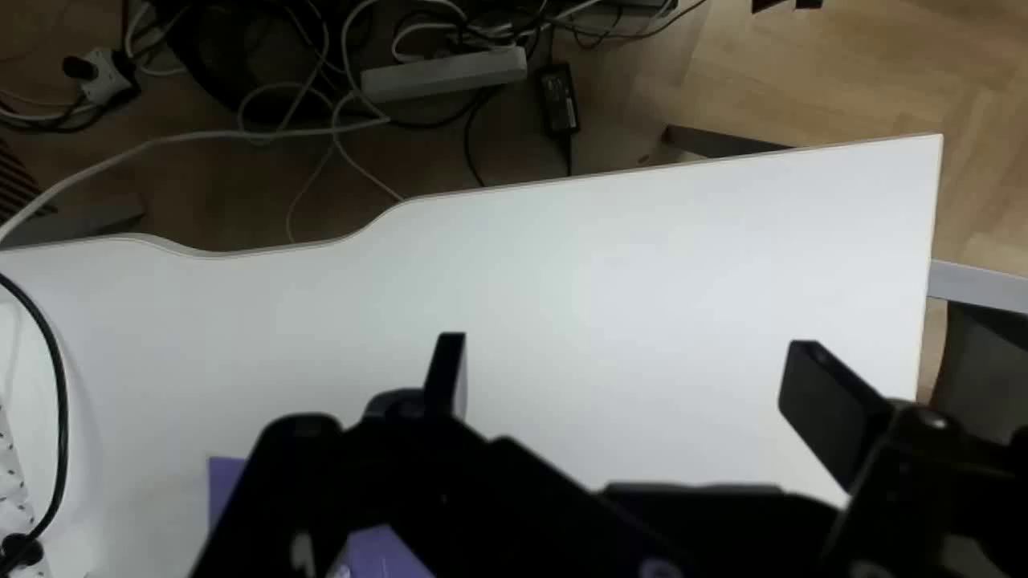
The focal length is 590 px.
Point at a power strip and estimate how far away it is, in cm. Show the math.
Location: (444, 75)
Edges: (361, 88), (526, 61)
Size in the image = √((526 − 361)² + (88 − 61)²) = 167 px
True size ≈ 36.1 cm
Depth = focal length × true size ÷ size in the image = 590 × 36.1 ÷ 167 = 127.5 cm
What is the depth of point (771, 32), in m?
1.354
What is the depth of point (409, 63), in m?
1.270
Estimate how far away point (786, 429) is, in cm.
60.6
